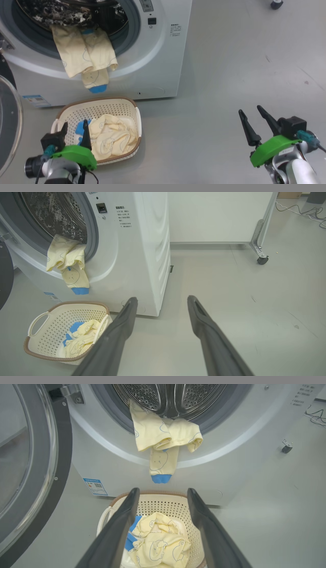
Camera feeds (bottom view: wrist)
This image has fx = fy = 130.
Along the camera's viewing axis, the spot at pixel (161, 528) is 0.463 m out.
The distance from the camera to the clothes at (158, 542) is 0.397 m.
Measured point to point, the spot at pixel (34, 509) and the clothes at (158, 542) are 0.337 m apart.
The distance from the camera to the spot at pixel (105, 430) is 0.324 m.
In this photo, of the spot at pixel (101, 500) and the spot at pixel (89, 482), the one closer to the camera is the spot at pixel (89, 482).
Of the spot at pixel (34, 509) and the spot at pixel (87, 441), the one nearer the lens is the spot at pixel (34, 509).
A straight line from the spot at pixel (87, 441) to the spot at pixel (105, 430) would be 0.058 m long.
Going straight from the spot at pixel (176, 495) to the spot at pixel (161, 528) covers 0.143 m.
